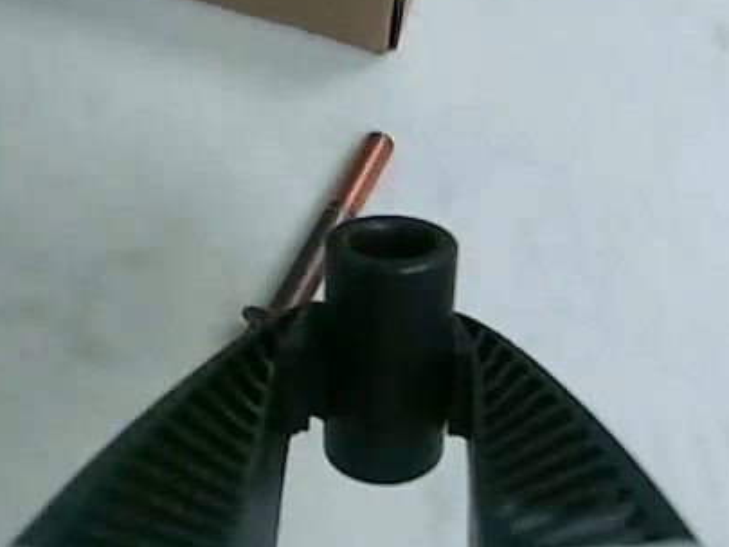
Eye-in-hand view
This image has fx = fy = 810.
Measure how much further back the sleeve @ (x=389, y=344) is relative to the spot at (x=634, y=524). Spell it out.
Four centimetres

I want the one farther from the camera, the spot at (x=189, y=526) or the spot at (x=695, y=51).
The spot at (x=695, y=51)

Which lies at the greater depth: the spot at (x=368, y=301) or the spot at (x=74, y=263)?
The spot at (x=74, y=263)

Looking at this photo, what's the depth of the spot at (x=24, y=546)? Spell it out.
Eight centimetres

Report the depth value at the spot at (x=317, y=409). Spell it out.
Thirteen centimetres

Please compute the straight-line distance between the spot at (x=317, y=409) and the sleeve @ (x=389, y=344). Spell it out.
Two centimetres

